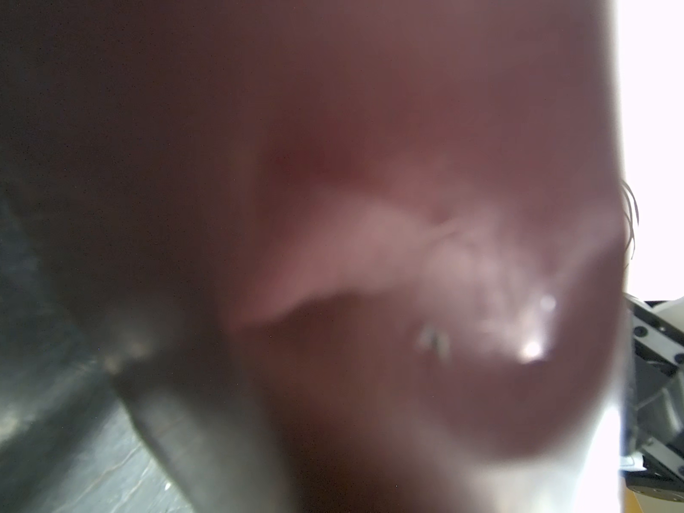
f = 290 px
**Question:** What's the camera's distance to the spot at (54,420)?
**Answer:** 7.2 centimetres or so.

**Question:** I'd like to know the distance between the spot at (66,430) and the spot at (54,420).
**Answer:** Roughly 0.4 centimetres.

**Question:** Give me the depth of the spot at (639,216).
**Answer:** About 50.1 centimetres.

